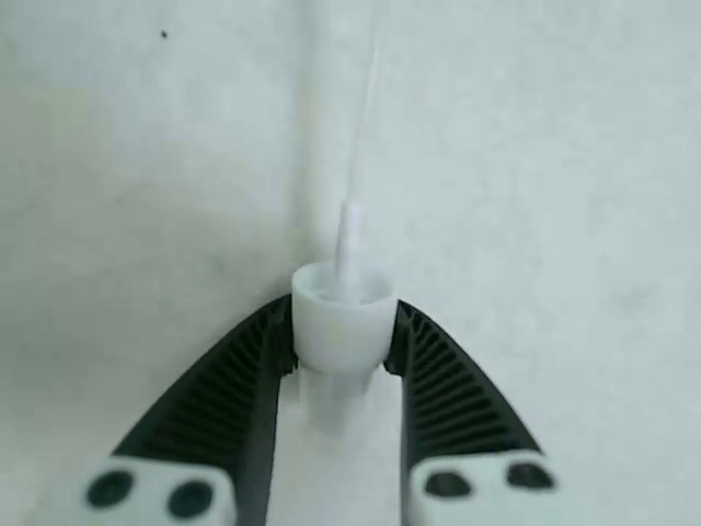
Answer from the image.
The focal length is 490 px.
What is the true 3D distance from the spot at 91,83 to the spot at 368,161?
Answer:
6.4 cm
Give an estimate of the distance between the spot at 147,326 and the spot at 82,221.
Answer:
2.9 cm
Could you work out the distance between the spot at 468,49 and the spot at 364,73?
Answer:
2.6 cm
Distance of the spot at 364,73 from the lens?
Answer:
11.6 cm
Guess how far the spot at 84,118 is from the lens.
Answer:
11.0 cm
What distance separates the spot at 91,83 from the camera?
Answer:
10.8 cm
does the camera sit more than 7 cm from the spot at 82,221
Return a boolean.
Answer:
true
